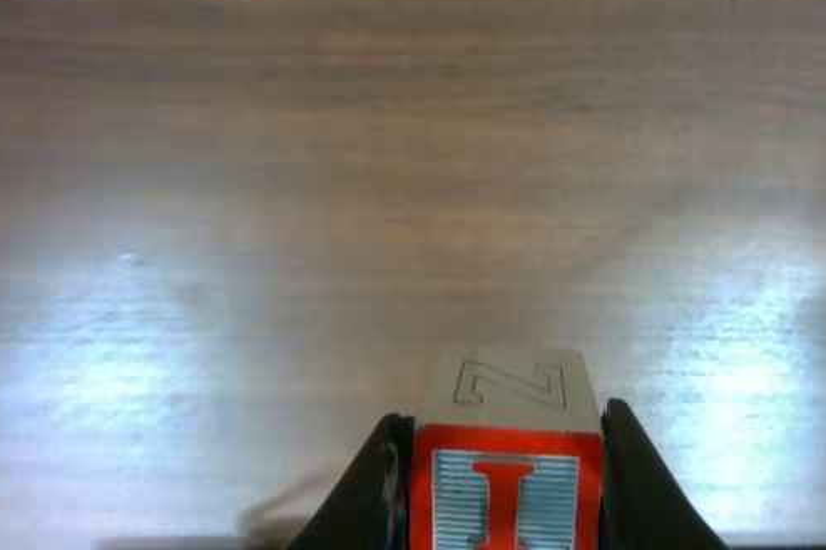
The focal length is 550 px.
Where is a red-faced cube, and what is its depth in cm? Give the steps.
Pixel: (509, 442)
Endpoints: (415, 448), (601, 448)
Size in the image = 601 - 415 = 186 px
Physical size ≈ 2.8 cm
Distance = focal length * physical size / size in the image = 550 * 2.8 / 186 = 8.3 cm
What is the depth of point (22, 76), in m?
0.254
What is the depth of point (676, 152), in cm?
28.5
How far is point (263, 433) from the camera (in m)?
0.339
